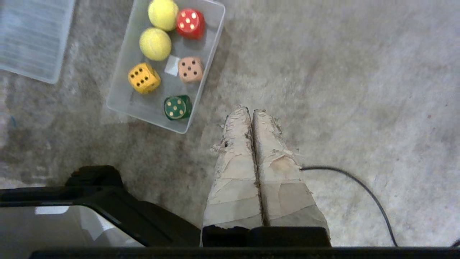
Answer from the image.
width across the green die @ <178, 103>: 5.8 centimetres
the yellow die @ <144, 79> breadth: 5.9 centimetres
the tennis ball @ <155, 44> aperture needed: 6.7 centimetres
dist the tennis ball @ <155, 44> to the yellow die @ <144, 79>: 7.7 centimetres
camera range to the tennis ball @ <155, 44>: 48.0 centimetres
